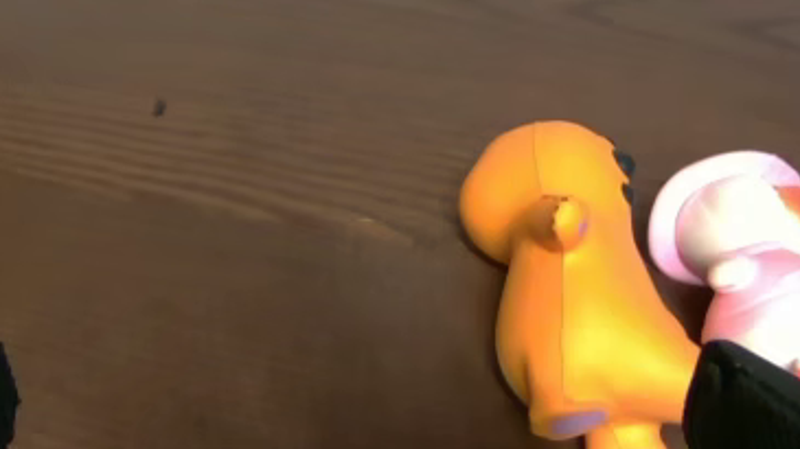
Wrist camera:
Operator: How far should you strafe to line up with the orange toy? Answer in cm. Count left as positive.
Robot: -8
